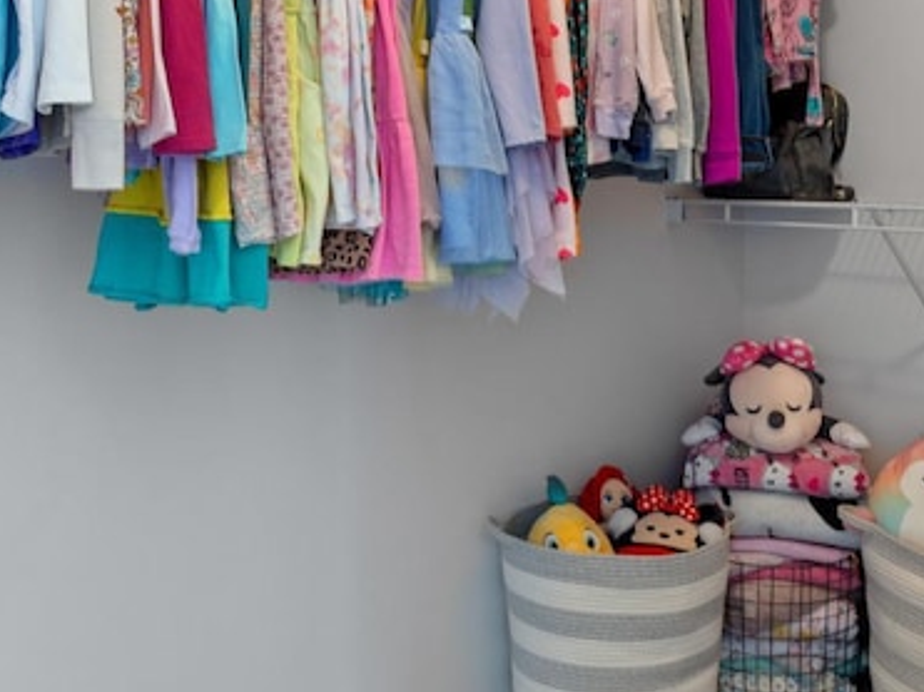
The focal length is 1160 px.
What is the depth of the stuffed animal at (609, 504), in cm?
234.0
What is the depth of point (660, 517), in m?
2.25
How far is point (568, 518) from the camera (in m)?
2.19
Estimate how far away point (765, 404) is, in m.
2.51
